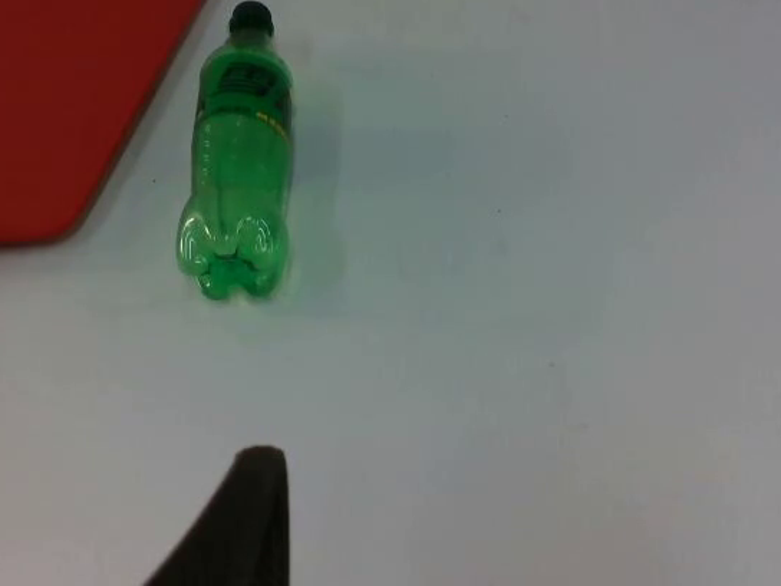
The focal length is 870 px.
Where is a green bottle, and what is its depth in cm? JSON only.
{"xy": [233, 242], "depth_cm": 46.0}
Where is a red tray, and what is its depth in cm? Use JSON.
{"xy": [26, 36], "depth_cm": 67.4}
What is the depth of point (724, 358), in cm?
45.2
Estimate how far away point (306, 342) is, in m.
0.475
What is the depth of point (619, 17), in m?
0.645
